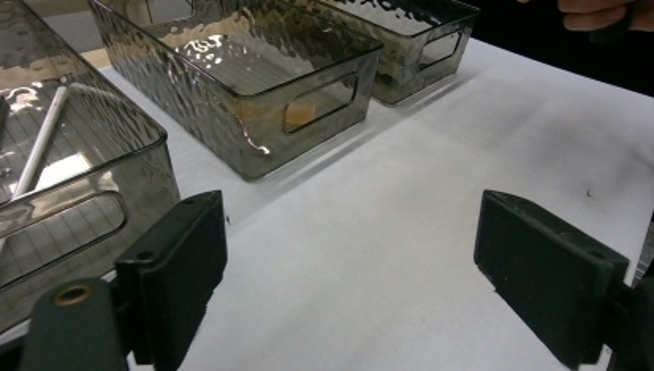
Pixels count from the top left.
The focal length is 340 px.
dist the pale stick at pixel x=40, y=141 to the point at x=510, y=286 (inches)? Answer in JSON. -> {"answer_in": 13.1}
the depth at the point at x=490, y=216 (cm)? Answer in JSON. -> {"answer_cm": 8.7}
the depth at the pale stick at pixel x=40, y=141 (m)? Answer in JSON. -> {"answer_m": 0.268}
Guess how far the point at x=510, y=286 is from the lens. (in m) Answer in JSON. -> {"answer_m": 0.083}
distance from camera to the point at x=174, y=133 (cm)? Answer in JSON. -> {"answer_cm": 30.6}
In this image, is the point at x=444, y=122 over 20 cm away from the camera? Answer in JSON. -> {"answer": true}
